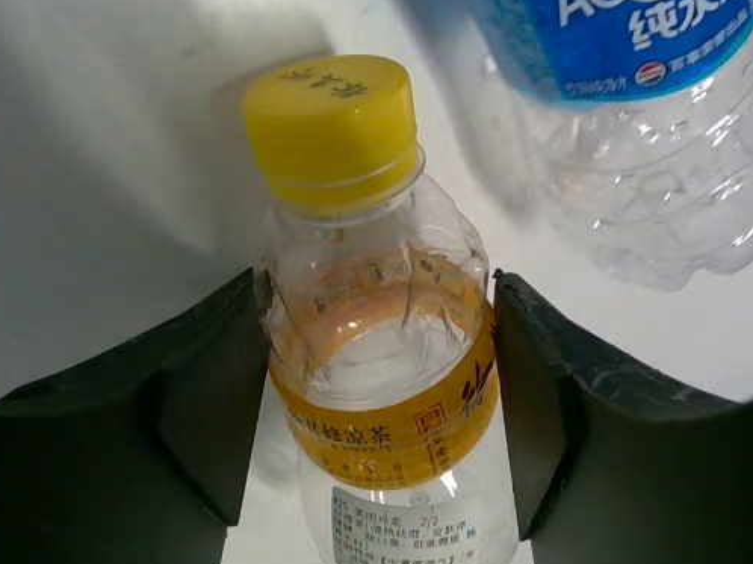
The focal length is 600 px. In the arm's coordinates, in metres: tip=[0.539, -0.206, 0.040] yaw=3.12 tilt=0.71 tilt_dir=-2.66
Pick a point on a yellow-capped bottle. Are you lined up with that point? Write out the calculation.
Yellow-capped bottle: pixel (377, 321)
Going straight down, the gripper lands at: (383, 284)
Error right in the image ≈ -0.017 m
Error up in the image ≈ 0.015 m, ignoring height (the point only appears below the landing spot because of the viewpoint)
Image right, in the arm's axes = (cos(yaw), sin(yaw)) = (cos(3.12), sin(3.12)) = (-1.000, 0.022)
Image up, in the arm's axes = (-sin(yaw), cos(yaw)) = (-0.022, -1.000)
Move = error right × image right + error up × image up = -0.017 × (-1.000, 0.022) + 0.015 × (-0.022, -1.000) = (0.017, -0.015) m
Goal = tip + move = (0.539, -0.206) + (0.017, -0.015) = (0.556, -0.221) m
Distance to move = √(0.017² + (-0.015)²) = 0.023 m
Lined up (within 0.02 m)? 0.023 ≥ 0.02, so no
